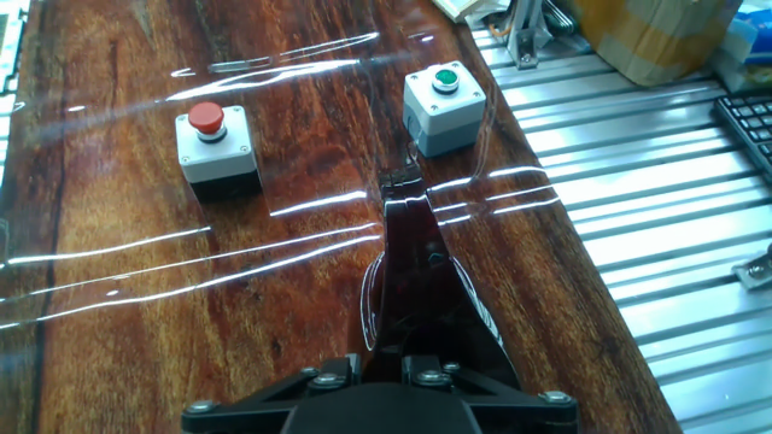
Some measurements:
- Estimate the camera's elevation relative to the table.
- 50.0 cm
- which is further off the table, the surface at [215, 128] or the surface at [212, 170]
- The surface at [215, 128]
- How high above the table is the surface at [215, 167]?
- 5.8 cm
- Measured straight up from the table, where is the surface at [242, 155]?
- 6.6 cm
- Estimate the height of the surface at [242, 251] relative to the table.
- 0.0 cm
